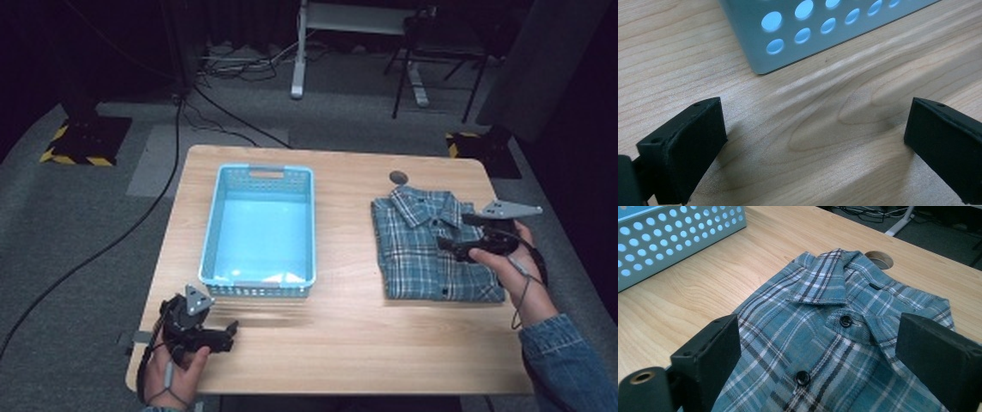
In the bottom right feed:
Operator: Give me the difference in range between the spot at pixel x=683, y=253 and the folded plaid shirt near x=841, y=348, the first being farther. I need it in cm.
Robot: 13.9 cm
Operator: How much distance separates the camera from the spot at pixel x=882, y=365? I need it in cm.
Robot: 15.7 cm
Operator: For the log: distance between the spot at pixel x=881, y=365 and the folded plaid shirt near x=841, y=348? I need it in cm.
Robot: 3.6 cm
